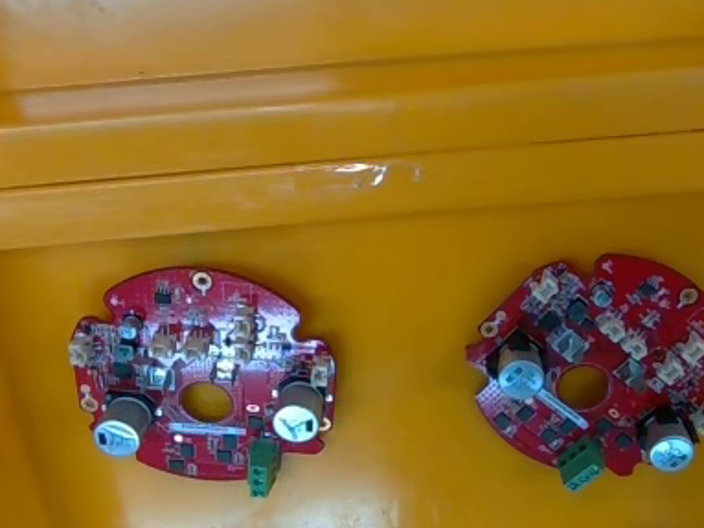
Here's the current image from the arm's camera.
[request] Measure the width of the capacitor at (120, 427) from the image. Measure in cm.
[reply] 1.4 cm
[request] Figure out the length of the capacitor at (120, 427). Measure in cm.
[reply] 2.0 cm
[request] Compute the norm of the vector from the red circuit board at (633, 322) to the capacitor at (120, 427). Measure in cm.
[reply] 18.0 cm
